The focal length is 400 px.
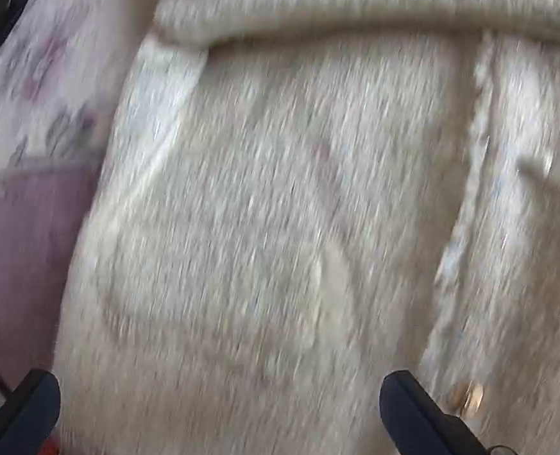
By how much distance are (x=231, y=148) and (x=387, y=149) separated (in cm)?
8.7

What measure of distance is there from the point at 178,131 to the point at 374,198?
13.0cm

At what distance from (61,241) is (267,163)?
0.212 meters

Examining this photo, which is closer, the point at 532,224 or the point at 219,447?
the point at 532,224

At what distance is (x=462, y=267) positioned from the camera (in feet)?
0.484

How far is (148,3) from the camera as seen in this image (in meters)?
0.301

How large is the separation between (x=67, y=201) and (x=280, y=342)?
0.790 ft

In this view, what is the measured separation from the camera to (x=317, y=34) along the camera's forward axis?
0.203m

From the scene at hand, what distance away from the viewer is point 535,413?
0.120 m

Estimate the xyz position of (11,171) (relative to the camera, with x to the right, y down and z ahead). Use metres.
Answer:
(-0.305, -0.071, 0.385)

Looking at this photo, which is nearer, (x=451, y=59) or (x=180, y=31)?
(x=451, y=59)

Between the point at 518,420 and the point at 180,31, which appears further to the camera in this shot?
the point at 180,31

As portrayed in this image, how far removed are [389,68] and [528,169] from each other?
8.0 cm

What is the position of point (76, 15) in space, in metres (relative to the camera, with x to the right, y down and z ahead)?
(-0.223, -0.254, 0.373)

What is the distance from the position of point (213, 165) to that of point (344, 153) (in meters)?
0.077

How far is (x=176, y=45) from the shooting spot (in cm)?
23.4

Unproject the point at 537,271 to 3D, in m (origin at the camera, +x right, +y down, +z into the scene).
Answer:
(0.101, 0.014, 0.131)

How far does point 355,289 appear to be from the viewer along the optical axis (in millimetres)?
169

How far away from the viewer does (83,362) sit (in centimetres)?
22.8

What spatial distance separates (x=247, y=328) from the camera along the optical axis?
0.189 meters

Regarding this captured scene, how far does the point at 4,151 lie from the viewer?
1.332 feet
